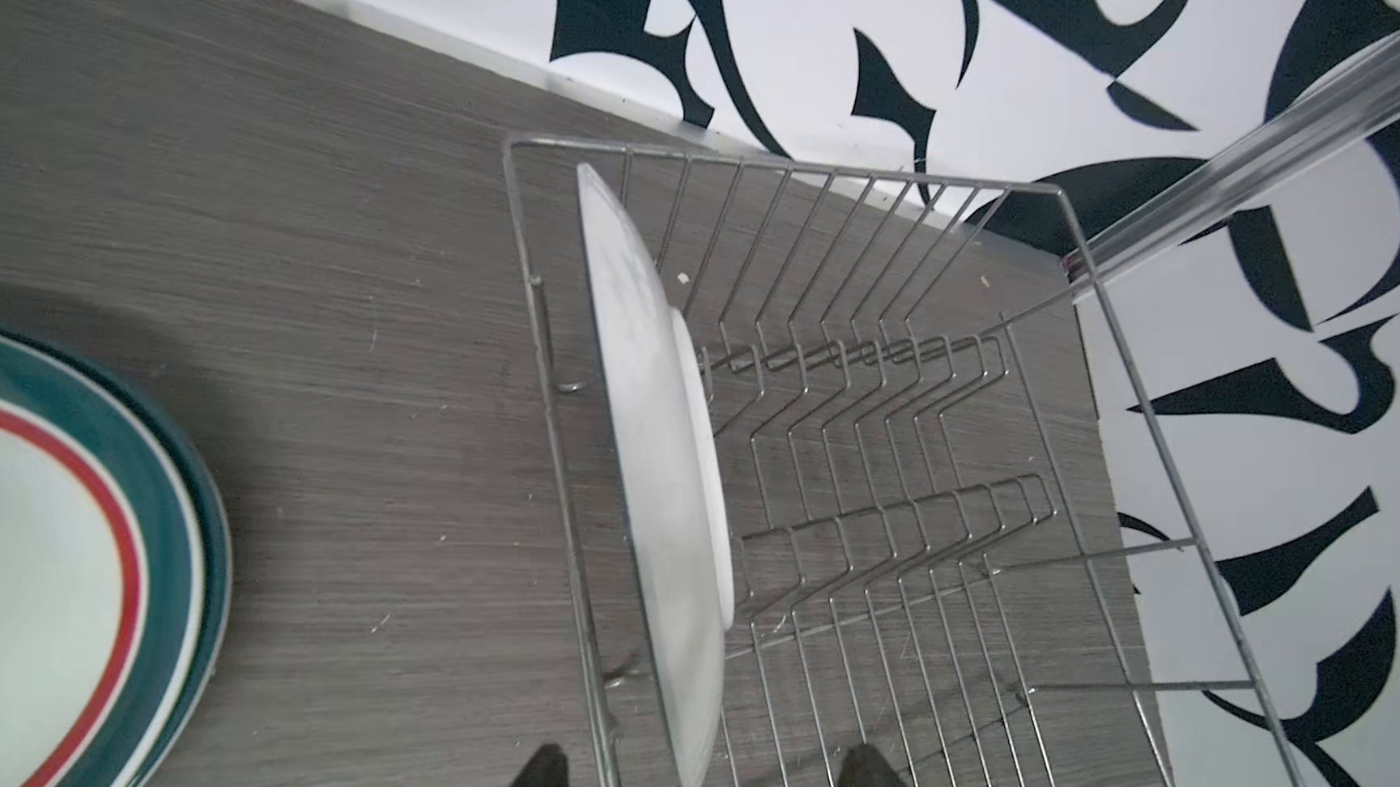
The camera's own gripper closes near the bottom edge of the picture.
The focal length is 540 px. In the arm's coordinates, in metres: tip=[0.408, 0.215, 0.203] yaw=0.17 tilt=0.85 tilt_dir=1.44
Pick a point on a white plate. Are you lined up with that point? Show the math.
White plate: at (693, 668)
Going straight down, the gripper lands at: (652, 743)
Gap right in the picture ≈ 0.005 m
Gap up in the picture ≈ 0.015 m
Picture right, in the arm's axes = (cos(yaw), sin(yaw)) = (cos(0.17), sin(0.17)) = (0.986, 0.169)
Picture up, in the arm's axes = (-sin(yaw), cos(yaw)) = (-0.169, 0.986)
Move = gap right × picture right + gap up × picture up = 0.005 × (0.986, 0.169) + 0.015 × (-0.169, 0.986) = (0.002, 0.016) m
Goal = tip + move = (0.408, 0.215) + (0.002, 0.016) = (0.410, 0.231) m
Distance to move = √(0.002² + 0.016²) = 0.016 m
Lined up (within 0.02 m)? 0.016 < 0.02, so yes
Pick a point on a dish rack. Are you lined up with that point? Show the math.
Dish rack: at (936, 631)
Going straight down, the gripper lands at: (652, 743)
Gap right in the picture ≈ 0.226 m
Gap up in the picture ≈ 0.034 m
Picture right, in the arm's axes = (cos(yaw), sin(yaw)) = (cos(0.17), sin(0.17)) = (0.986, 0.169)
Picture up, in the arm's axes = (-sin(yaw), cos(yaw)) = (-0.169, 0.986)
Move = gap right × picture right + gap up × picture up = 0.226 × (0.986, 0.169) + 0.034 × (-0.169, 0.986) = (0.217, 0.072) m
Goal = tip + move = (0.408, 0.215) + (0.217, 0.072) = (0.625, 0.287) m
Distance to move = √(0.217² + 0.072²) = 0.229 m
Lined up (within 0.02 m)? 0.229 ≥ 0.02, so no
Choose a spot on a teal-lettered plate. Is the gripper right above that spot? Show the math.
Teal-lettered plate: at (100, 557)
Going straight down, the gripper lands at: (652, 743)
Gap right in the picture ≈ -0.182 m
Gap up in the picture ≈ 0.053 m
Picture right, in the arm's axes = (cos(yaw), sin(yaw)) = (cos(0.17), sin(0.17)) = (0.986, 0.169)
Picture up, in the arm's axes = (-sin(yaw), cos(yaw)) = (-0.169, 0.986)
Move = gap right × picture right + gap up × picture up = -0.182 × (0.986, 0.169) + 0.053 × (-0.169, 0.986) = (-0.188, 0.021) m
Goal = tip + move = (0.408, 0.215) + (-0.188, 0.021) = (0.220, 0.236) m
Distance to move = √((-0.188)² + 0.021²) = 0.189 m
Lined up (within 0.02 m)? 0.189 ≥ 0.02, so no
